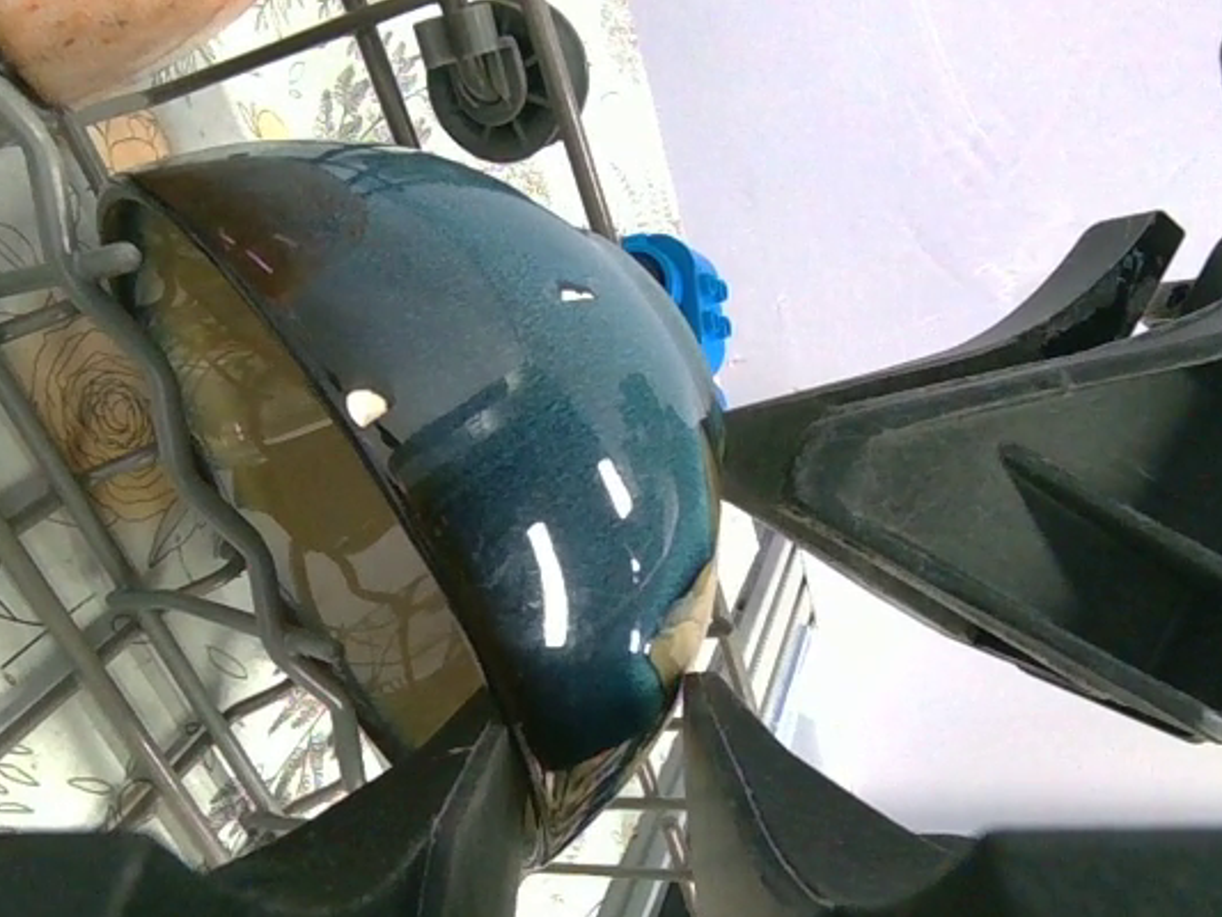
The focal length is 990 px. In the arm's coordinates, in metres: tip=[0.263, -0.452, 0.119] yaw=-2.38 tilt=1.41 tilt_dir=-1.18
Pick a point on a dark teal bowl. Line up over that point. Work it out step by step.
Dark teal bowl: at (452, 418)
Where the gripper would land: (135, 713)
Error right in the image: about -0.048 m, after correcting for the viewing angle (in raw pixels, the point is right of the landing spot)
Error up in the image: about 0.022 m
Image right, in the arm's axes = (cos(yaw), sin(yaw)) = (cos(-2.38), sin(-2.38)) = (-0.724, -0.690)
Image up, in the arm's axes = (-sin(yaw), cos(yaw)) = (0.690, -0.724)
Move = error right * image right + error up * image up = -0.048 * (-0.724, -0.690) + 0.022 * (0.690, -0.724) = (0.050, 0.017) m
Goal = tip + move = (0.263, -0.452) + (0.050, 0.017) = (0.313, -0.435) m
Length of the move = sqrt(0.050^2 + 0.017^2) = 0.053 m
Lined up before moving (within 0.02 m)? 0.053 >= 0.02, so no
